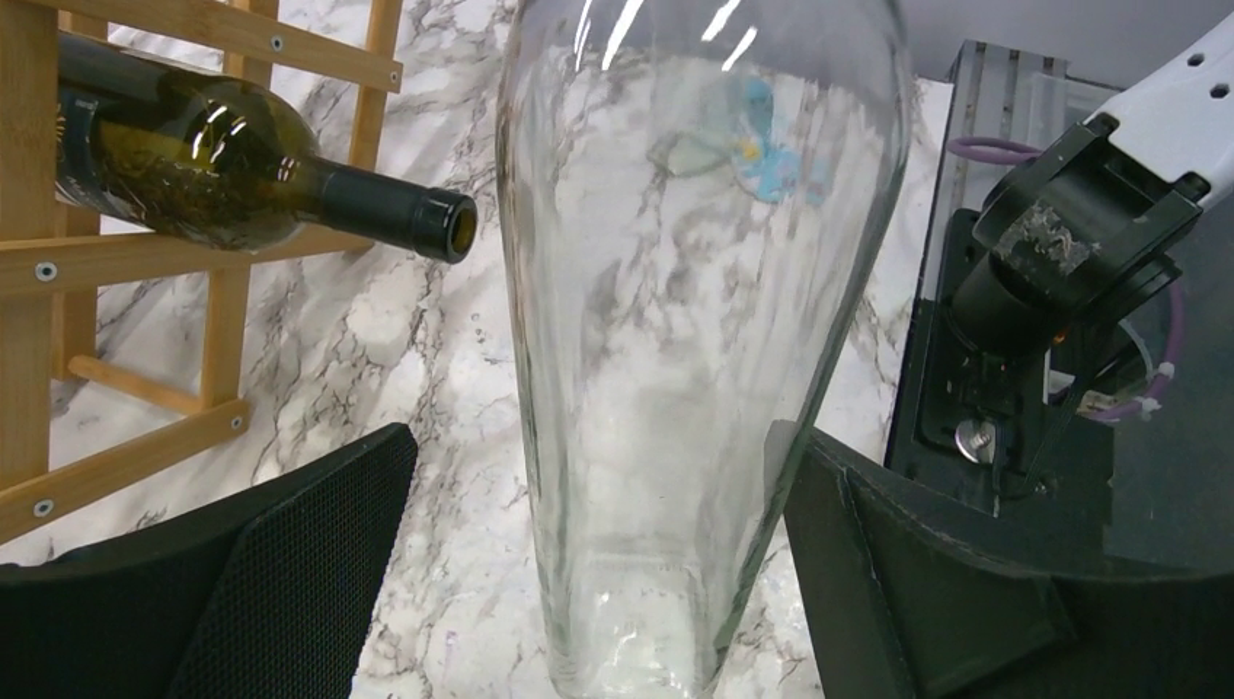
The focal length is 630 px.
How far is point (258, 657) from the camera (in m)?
0.08
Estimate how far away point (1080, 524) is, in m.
0.36
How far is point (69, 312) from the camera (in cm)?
36.8
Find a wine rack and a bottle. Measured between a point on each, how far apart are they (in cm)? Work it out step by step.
Wine rack: at (61, 261), depth ≈ 24.4 cm
Bottle: at (186, 149), depth ≈ 24.9 cm
Gap across the image ≈ 6.4 cm
Depth gap = 24.9 - 24.4 = 0.5 cm
Total distance = sqrt(gap across the image^2 + depth gap^2) = sqrt(6.4^2 + 0.5^2) = 6.4 cm
